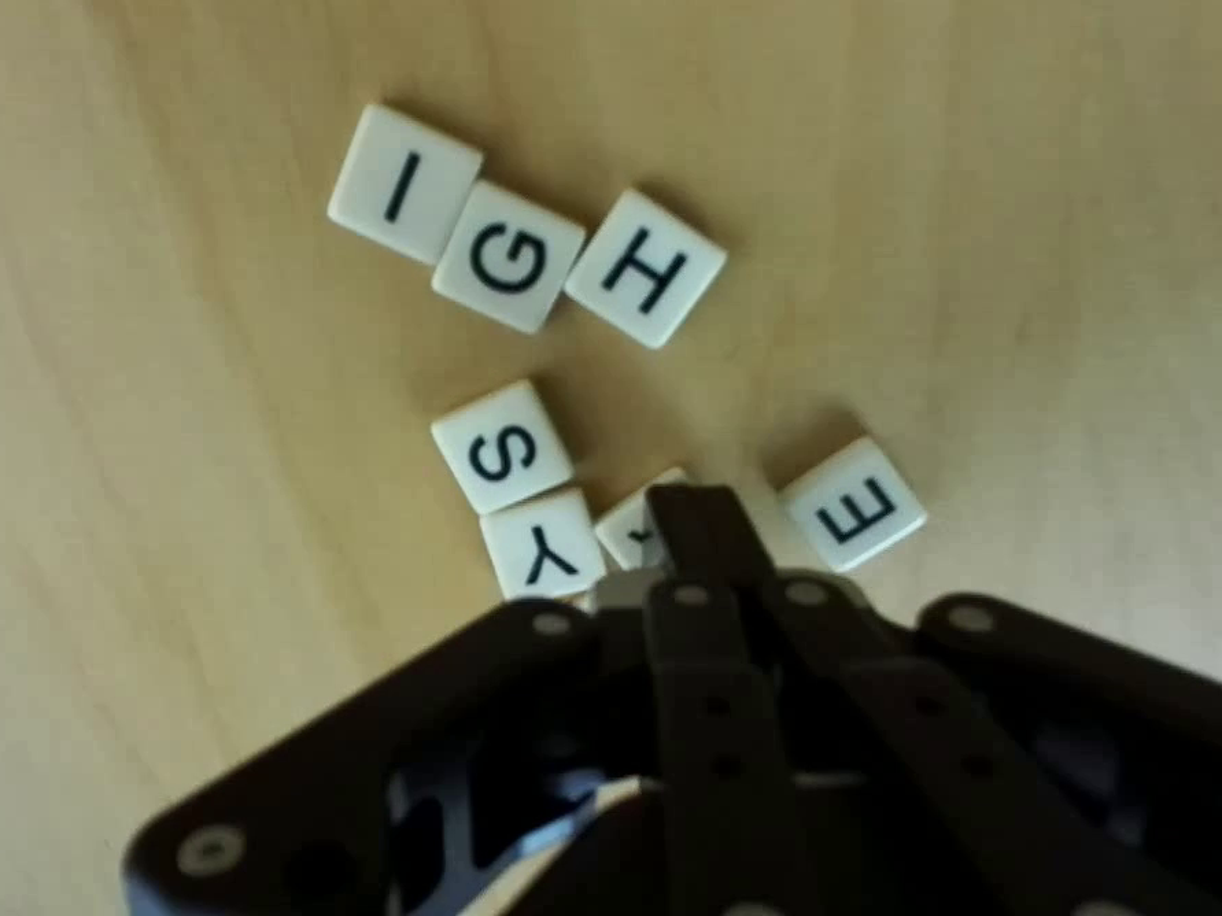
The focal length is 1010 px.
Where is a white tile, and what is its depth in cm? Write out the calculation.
Position in the image: (409, 170)
Edges: (345, 158), (460, 210)
Size in the image = √((460 − 345)² + (210 − 158)²) = 126 px
Actual size ≈ 1.9 cm
Distance = focal length × actual size ÷ size in the image = 1010 × 1.9 ÷ 126 = 15.2 cm
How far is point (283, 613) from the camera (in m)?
0.19
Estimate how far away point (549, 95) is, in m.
0.15
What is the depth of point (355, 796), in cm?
9.2
